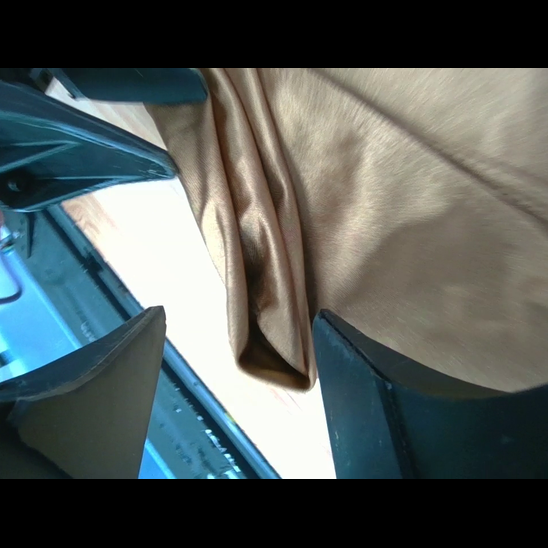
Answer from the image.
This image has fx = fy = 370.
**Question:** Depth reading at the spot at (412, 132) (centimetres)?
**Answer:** 13.0 centimeters.

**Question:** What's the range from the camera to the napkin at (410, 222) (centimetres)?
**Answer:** 14.1 centimeters.

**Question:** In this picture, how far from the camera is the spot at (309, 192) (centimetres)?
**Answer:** 16.1 centimeters.

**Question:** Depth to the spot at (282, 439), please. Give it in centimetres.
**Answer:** 23.8 centimeters.

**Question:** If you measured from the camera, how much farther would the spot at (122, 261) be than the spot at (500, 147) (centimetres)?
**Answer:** 16.4 centimeters.

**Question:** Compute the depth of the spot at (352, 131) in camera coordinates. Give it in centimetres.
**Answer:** 14.1 centimeters.

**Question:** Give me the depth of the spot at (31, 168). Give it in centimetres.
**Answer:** 14.8 centimeters.

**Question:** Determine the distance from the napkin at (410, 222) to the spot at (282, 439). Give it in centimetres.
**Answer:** 16.5 centimeters.

